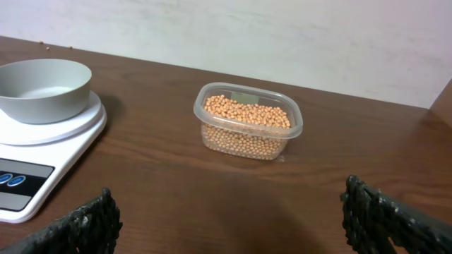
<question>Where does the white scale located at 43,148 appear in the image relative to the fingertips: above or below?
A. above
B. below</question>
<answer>A.</answer>
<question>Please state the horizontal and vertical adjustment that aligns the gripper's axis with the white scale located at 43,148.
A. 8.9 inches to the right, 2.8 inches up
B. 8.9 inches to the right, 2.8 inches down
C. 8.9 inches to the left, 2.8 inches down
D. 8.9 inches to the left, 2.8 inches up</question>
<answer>C.</answer>
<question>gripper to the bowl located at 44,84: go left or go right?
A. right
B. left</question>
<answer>B.</answer>
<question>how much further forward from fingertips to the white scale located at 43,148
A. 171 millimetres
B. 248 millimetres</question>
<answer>A.</answer>
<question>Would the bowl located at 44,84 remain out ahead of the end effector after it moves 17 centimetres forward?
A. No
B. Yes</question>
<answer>B.</answer>
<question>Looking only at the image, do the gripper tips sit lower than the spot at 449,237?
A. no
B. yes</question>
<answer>A.</answer>
